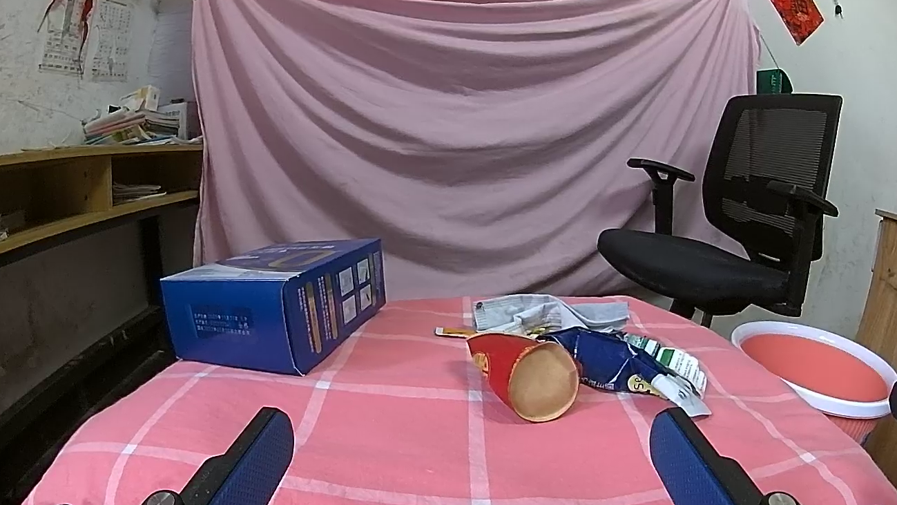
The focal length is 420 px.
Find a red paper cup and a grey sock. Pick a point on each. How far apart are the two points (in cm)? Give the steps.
Red paper cup: pixel (526, 373), depth ≈ 26.2 cm
Grey sock: pixel (526, 311), depth ≈ 41.6 cm
Difference across the image ≈ 3.8 cm
Depth difference = 41.6 - 26.2 = 15.4 cm
Total distance = √(difference across the image² + depth difference²) = √(3.8² + 15.4²) = 15.9 cm
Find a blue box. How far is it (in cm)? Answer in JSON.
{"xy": [277, 300], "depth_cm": 27.5}
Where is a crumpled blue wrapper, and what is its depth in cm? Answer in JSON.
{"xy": [603, 356], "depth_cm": 30.2}
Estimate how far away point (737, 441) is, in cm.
22.3
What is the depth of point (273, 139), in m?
1.07
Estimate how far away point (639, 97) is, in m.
1.16
